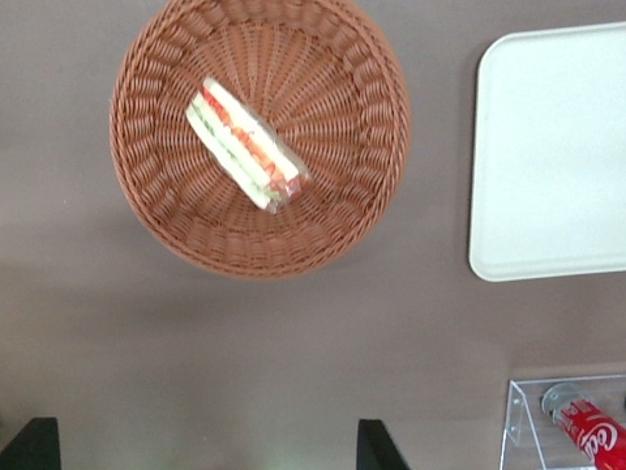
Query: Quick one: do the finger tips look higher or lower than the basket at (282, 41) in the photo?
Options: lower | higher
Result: lower
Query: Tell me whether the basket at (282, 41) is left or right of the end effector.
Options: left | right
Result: right
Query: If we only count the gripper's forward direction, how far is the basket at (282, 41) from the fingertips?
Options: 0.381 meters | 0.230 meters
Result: 0.381 meters
